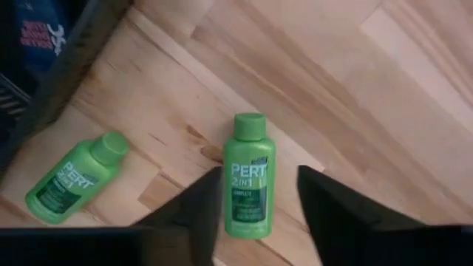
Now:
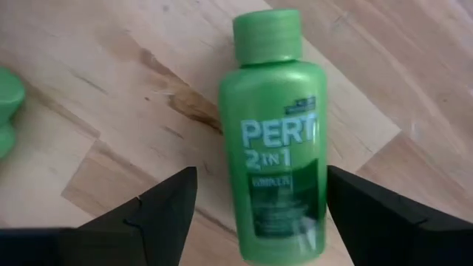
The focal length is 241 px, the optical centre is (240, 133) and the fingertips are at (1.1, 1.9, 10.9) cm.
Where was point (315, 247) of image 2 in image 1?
[263, 231]
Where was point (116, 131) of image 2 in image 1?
[171, 165]
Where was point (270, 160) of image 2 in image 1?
[242, 183]
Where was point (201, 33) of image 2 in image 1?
[218, 118]
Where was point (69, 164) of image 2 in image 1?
[144, 182]
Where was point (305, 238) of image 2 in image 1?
[258, 223]
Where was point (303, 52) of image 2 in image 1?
[266, 134]
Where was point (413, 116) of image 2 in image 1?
[331, 161]
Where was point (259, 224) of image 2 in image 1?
[235, 214]
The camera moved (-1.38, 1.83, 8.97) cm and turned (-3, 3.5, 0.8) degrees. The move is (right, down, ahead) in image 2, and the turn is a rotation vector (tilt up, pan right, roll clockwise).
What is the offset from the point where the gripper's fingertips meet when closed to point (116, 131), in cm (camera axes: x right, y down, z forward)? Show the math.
In image 1: (171, 165)
Lens distortion: small
Corrected for the turn = (171, 165) rotated by (3, -3.5, -0.8) degrees = (156, 154)
Parallax in x = 156 - 116 = 40 px
Pixels from centre = 156 - 240 = -84 px
Depth = (focal length · move right - pixels from centre · move ahead) / parallax = (241 · (-1.38) - (-84) · 8.97) / 40 = (-332.58 - (-753.48)) / 40 = 420.9 / 40 = 10.5 cm
Right of the camera = (x - centre x) · depth / focal length = (116 - 240) · 10.5 / 241 = -5.4 cm
Down from the camera = (y - centre y) · depth / focal length = (131 - 133) · 10.5 / 241 = -0.1 cm
From the fingertips = (right, down, depth) - fingertips = (-5.4, -0.1, 10.5) - (1.1, 1.9, 10.9) = (-6.5, -2.0, -0.4) cm
Between the fingers? no
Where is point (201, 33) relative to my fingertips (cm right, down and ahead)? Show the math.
In image 1: (218, 118)
Lens distortion: small
Corrected for the turn = (218, 118) rotated by (3, -3.5, -0.8) degrees = (203, 106)
Parallax in y = 106 - 33 = 73 px
Pixels from centre = 106 - 133 = -27 px
Depth = (focal length · move down - pixels from centre · move ahead) / parallax = (241 · 1.83 - (-27) · 8.97) / 73 = (441.03 - (-242.19)) / 73 = 683.22 / 73 = 9.4 cm
Right of the camera = (x - centre x) · depth / focal length = (201 - 240) · 9.4 / 241 = -1.5 cm
Down from the camera = (y - centre y) · depth / focal length = (33 - 133) · 9.4 / 241 = -3.9 cm
From the fingertips = (right, down, depth) - fingertips = (-1.5, -3.9, 9.4) - (1.1, 1.9, 10.9) = (-2.6, -5.8, -1.5) cm
Between the fingers? no
